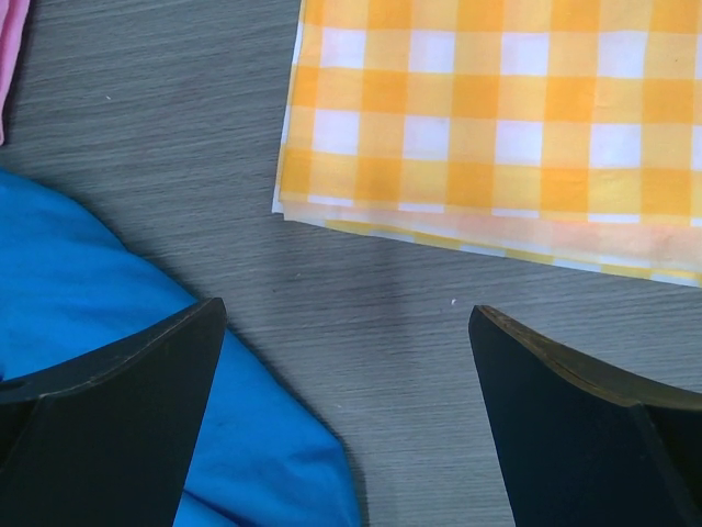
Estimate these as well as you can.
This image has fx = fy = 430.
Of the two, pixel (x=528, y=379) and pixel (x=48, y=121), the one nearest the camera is pixel (x=528, y=379).
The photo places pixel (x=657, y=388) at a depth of 77mm.
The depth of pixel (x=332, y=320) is 255mm.
